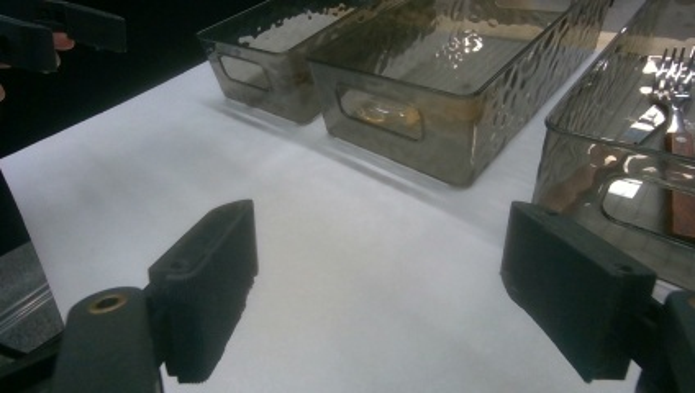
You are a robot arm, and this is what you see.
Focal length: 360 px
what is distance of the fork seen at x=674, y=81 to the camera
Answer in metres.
~0.303 m
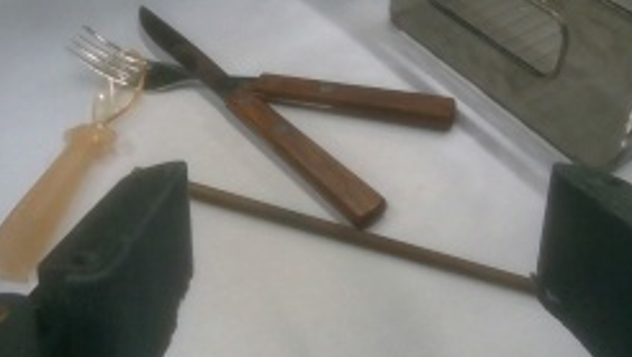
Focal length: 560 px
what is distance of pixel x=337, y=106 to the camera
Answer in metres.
~0.270 m
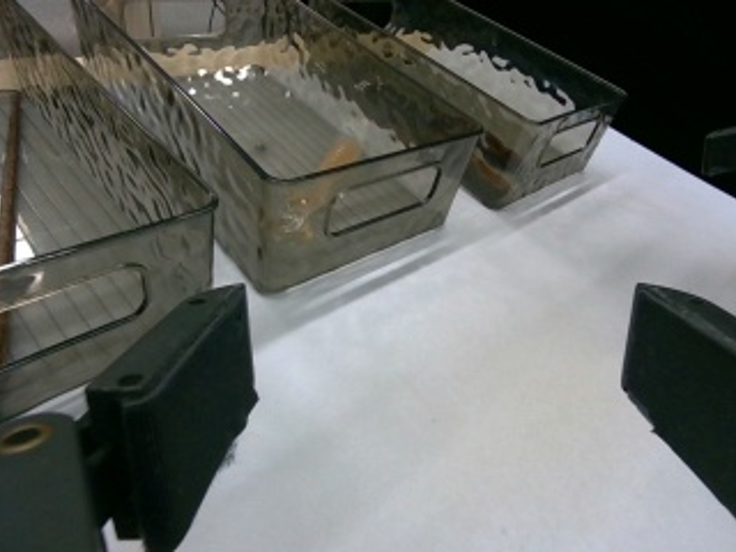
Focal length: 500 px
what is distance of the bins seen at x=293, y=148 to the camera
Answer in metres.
~0.385 m
